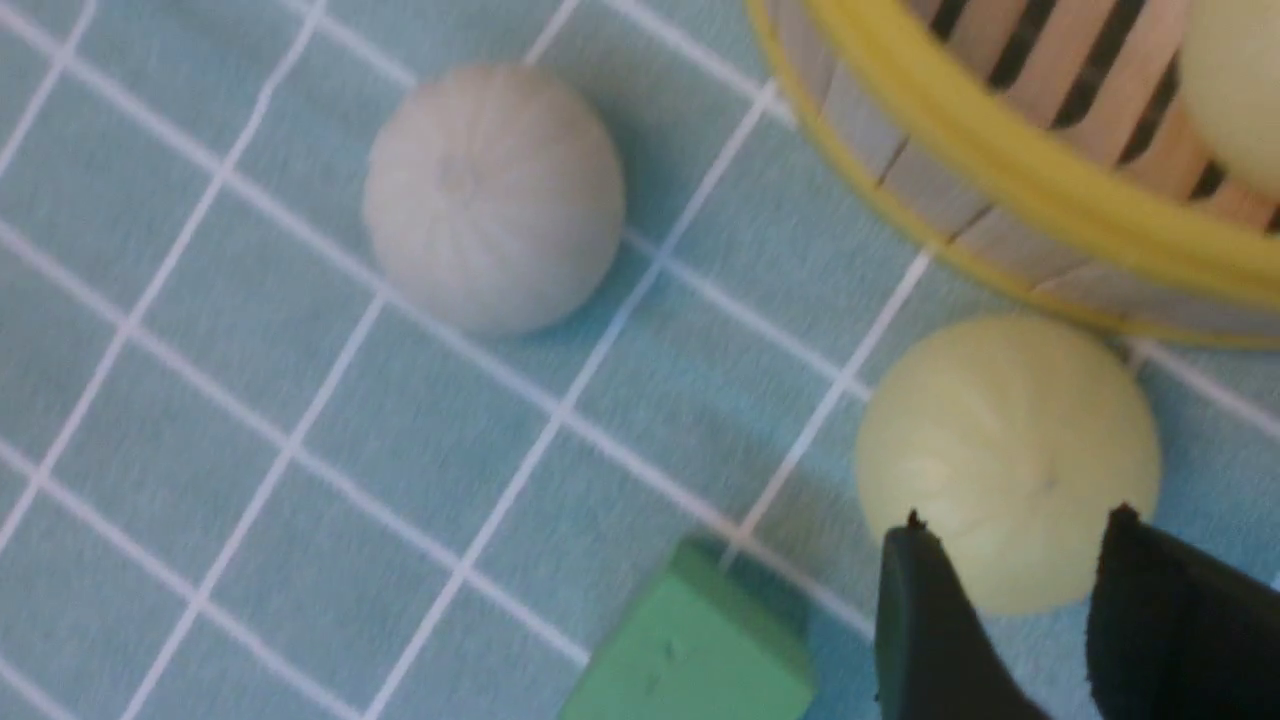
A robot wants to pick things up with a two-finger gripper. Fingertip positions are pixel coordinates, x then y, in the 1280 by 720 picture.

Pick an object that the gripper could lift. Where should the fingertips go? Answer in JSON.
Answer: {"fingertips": [[416, 355], [617, 64]]}

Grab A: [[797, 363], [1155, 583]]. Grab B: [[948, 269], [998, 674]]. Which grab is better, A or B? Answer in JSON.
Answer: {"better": "A", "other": "blocked"}

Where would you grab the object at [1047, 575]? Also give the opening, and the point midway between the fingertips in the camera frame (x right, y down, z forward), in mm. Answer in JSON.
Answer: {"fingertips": [[845, 357], [1134, 542]], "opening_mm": 67, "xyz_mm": [66, 14, 185]}

